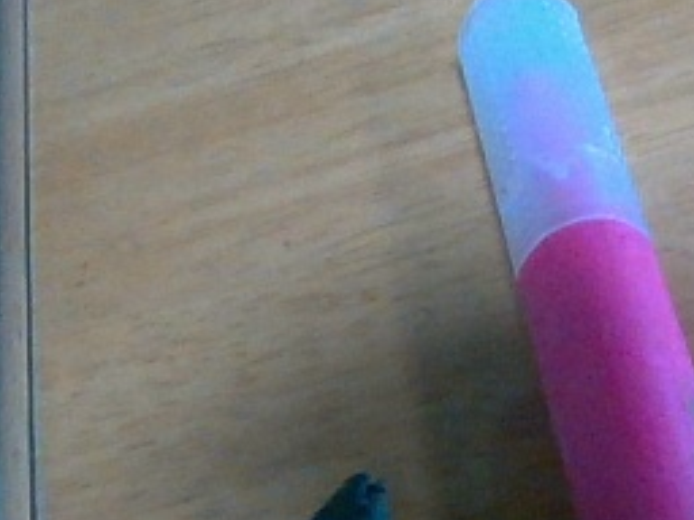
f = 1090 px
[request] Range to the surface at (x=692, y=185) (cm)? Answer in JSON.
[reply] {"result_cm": 12.7}
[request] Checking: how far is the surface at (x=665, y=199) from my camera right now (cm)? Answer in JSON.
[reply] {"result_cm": 12.7}
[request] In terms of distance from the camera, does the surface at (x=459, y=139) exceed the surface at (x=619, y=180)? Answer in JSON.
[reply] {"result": true}
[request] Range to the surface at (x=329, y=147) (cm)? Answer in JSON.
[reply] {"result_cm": 14.7}
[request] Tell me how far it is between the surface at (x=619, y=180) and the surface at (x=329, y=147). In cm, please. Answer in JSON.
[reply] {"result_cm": 4.4}
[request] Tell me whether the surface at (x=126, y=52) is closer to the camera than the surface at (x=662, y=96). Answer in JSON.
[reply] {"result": false}
